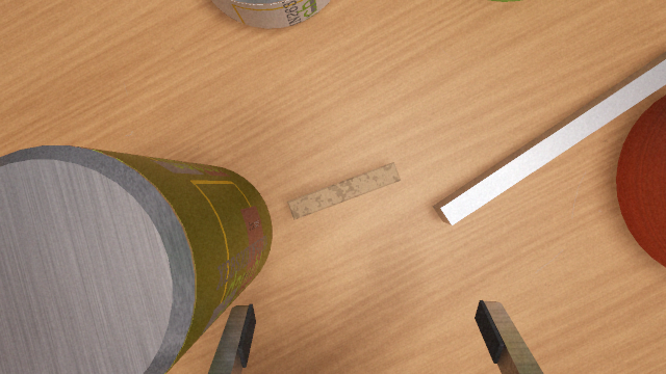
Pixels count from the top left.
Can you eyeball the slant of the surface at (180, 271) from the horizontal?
Approx. 45°.
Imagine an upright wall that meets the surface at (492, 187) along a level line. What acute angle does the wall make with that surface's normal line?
Approx. 0°.
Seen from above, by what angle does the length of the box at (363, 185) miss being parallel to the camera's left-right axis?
Approx. 20°.
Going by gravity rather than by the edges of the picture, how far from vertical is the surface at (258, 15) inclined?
Approx. 0°.
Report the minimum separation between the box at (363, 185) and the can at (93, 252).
Approx. 1.3 cm.
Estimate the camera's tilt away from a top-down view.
Approx. 2°.
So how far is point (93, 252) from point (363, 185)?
Approx. 12.1 cm.
